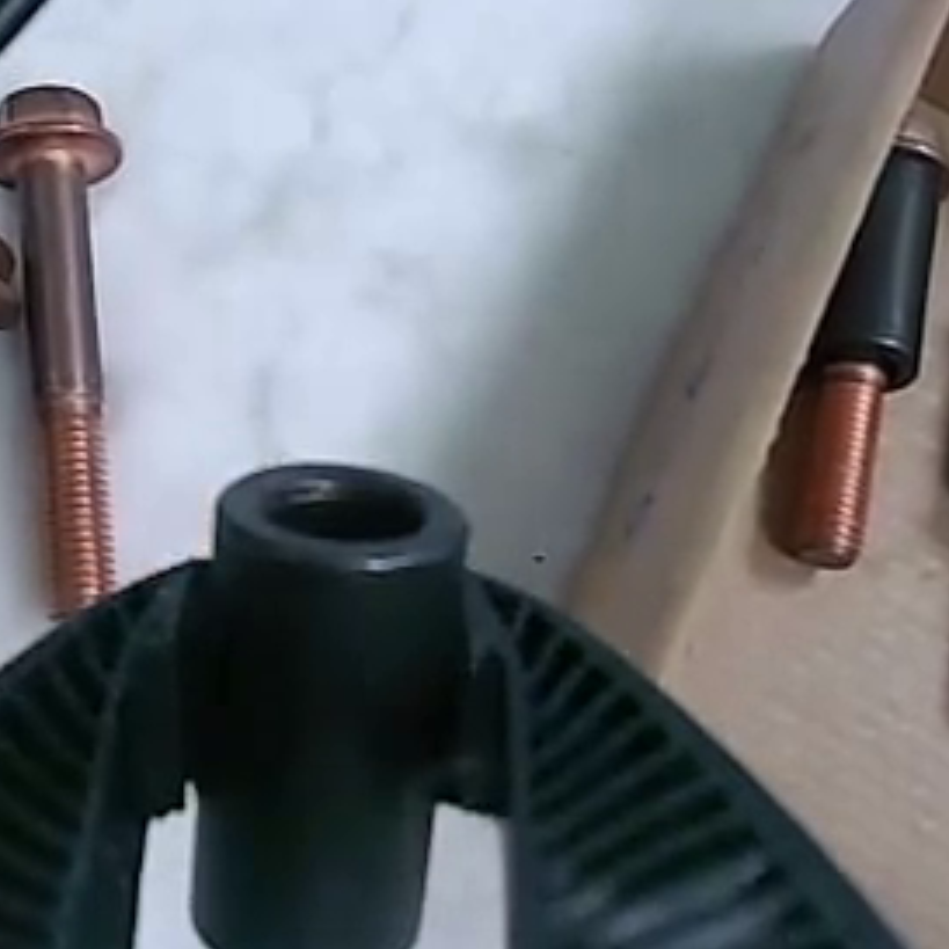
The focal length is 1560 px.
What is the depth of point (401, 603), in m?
0.116
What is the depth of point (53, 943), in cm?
8.8
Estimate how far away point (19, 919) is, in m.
0.089
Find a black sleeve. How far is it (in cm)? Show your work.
Location: (325, 822)
Edge pixels: (180, 717), (461, 734)
Span in pixels = sqrt((461 - 180)**2 + (734 - 717)**2) = 282 px
Physical span ~ 2.2 cm
Distance = focal length * physical span / span in pixels = 1560 * 2.2 / 282 = 12.2 cm
